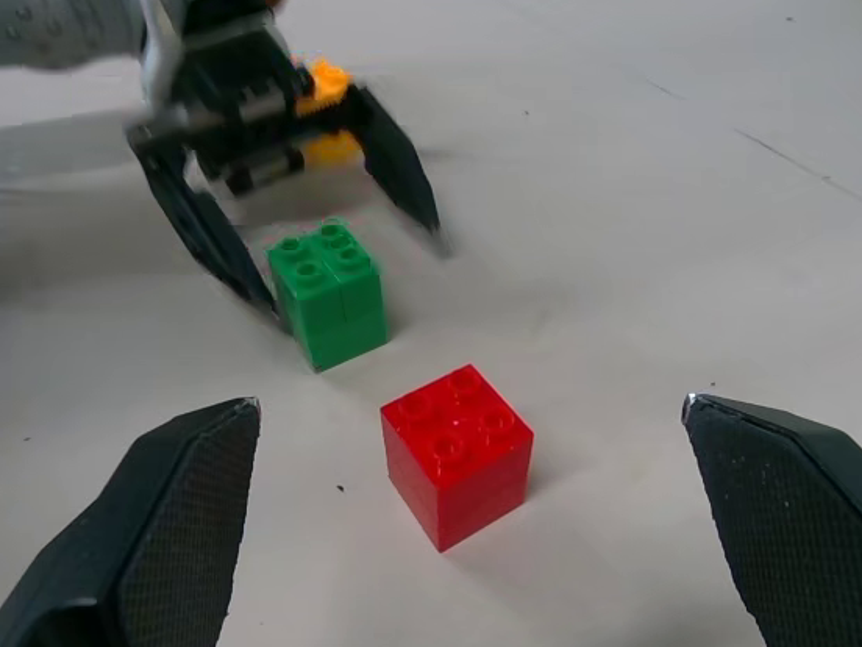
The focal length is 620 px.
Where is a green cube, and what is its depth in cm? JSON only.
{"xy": [325, 278], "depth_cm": 20.3}
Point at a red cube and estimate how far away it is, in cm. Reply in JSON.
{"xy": [458, 444], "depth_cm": 15.3}
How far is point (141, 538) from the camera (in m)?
0.060
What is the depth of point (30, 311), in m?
0.254
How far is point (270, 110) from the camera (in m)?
0.239
